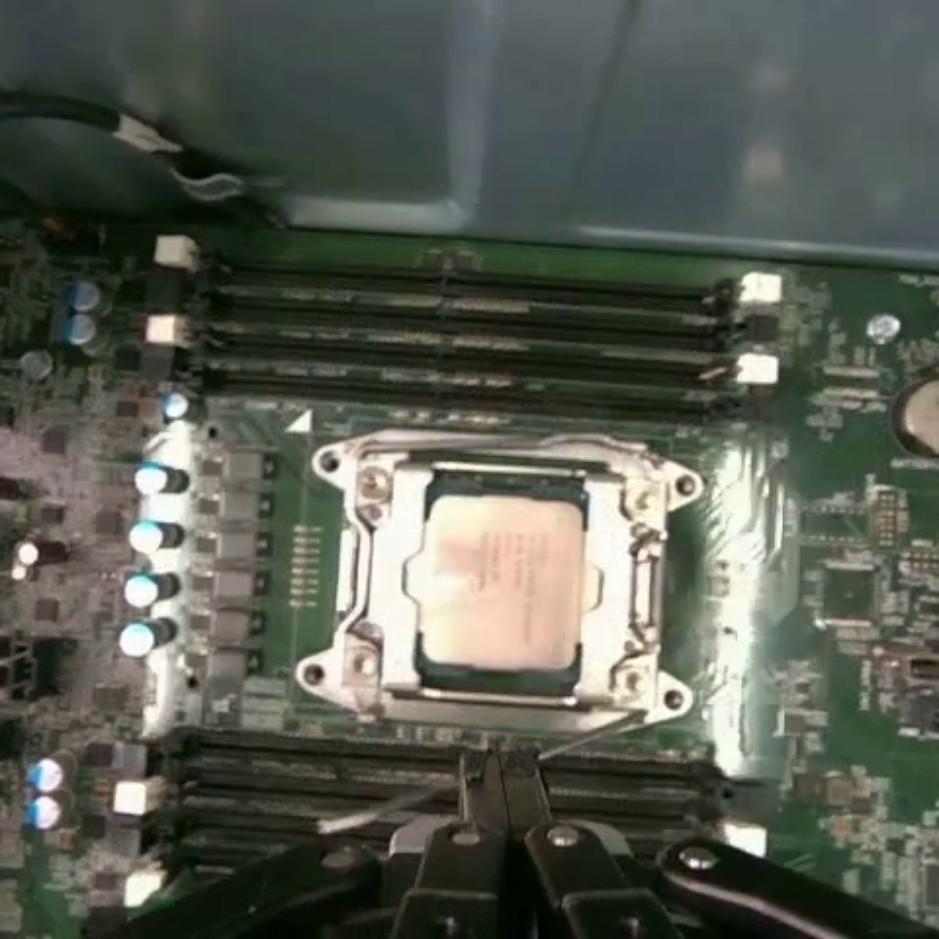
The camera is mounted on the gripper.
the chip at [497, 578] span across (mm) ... 45
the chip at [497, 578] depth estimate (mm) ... 197
